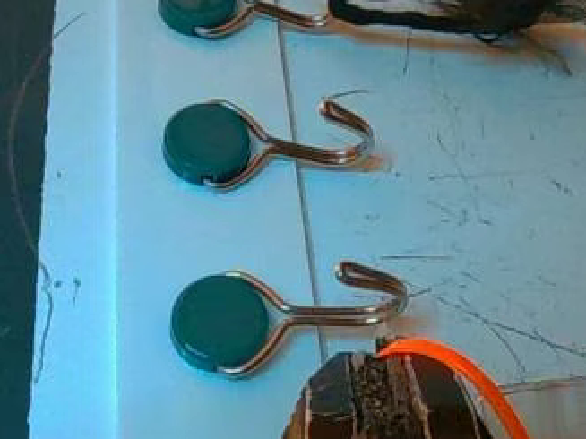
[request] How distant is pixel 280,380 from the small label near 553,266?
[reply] No small label in view, so I can't say.
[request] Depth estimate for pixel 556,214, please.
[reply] approx. 16.3 cm
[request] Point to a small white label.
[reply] I can't tell, because I don't see any small white label.
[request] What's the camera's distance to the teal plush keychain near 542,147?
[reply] I'd need a view that shows the teal plush keychain, and this one doesn't.
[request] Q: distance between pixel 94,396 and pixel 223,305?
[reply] approx. 2.9 cm
